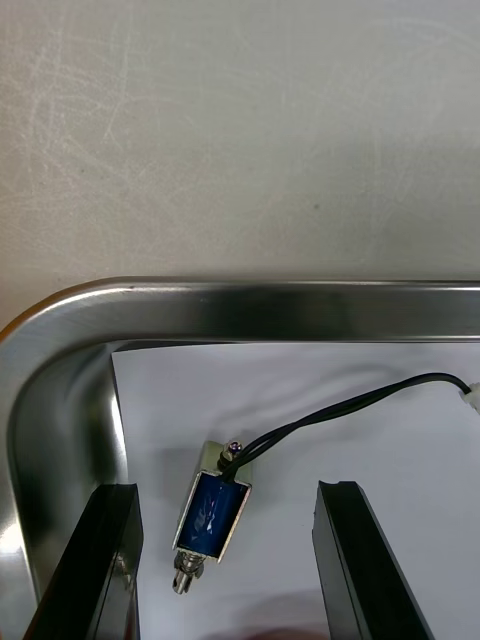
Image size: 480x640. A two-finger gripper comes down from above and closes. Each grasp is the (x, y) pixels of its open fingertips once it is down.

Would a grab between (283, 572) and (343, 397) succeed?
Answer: No

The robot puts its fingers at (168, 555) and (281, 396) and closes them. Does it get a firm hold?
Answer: No

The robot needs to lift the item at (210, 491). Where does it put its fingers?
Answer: [[137, 415], [296, 539]]

